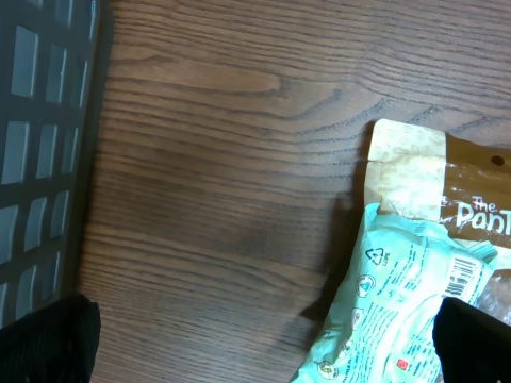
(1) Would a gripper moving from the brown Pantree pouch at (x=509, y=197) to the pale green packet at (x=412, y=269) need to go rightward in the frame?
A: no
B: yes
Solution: A
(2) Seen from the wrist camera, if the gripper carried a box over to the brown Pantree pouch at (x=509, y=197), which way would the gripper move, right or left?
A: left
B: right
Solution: B
